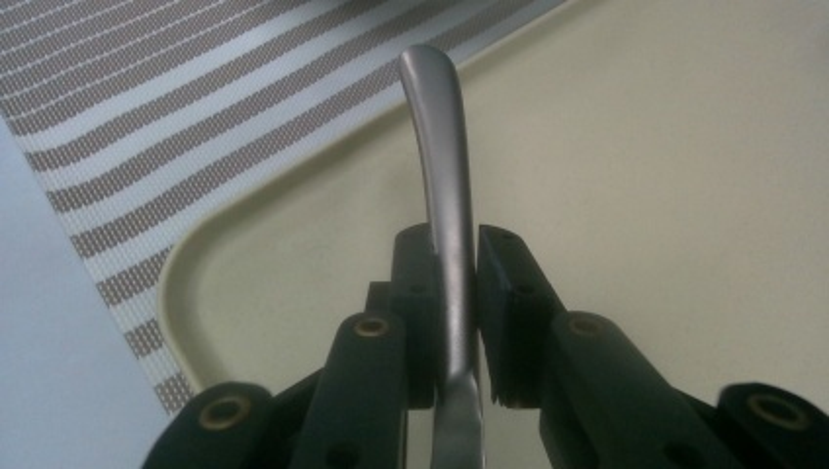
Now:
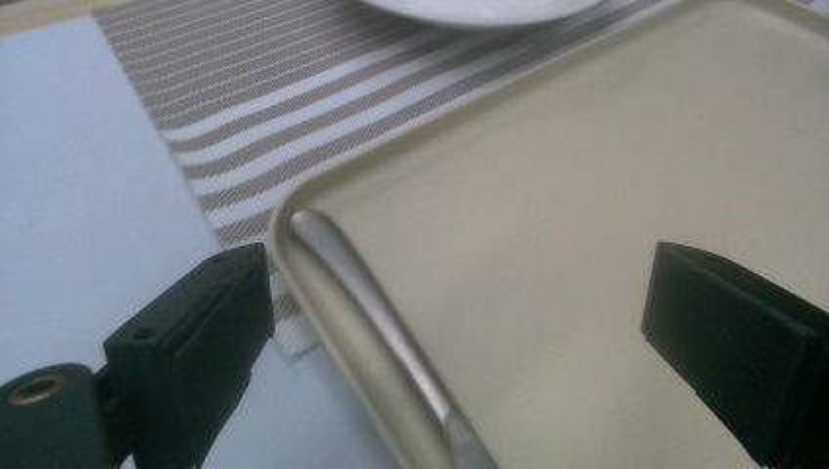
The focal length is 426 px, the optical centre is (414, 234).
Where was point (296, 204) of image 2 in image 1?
[194, 252]
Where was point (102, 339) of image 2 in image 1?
out of view
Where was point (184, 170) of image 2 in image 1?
[52, 199]
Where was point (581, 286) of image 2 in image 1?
hidden
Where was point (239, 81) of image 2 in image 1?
[120, 54]
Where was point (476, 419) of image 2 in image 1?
out of view
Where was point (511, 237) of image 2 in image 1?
hidden
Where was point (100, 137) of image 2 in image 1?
out of view
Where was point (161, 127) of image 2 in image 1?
[16, 131]
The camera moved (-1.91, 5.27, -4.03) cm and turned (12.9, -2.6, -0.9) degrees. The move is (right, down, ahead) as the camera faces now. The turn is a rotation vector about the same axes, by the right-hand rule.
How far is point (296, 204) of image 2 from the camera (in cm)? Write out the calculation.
Match in image 1: (194, 252)
Lens distortion: small
Without the rotation = (194, 252) rotated by (-12.9, 2.6, 0.9) degrees = (210, 346)
Parallax in y = 346 - 204 = 142 px
Pixels from centre = 346 - 234 = 112 px
Depth = (focal length · move down - pixels from centre · move ahead) / parallax = (426 · 5.27 - 112 · (-4.03)) / 142 = (2245.02 - (-451.36)) / 142 = 2696.38 / 142 = 19.0 cm
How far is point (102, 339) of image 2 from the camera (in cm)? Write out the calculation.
Match in image 1: out of view, so can't triangulate
Estimated depth ≈ 16.1 cm
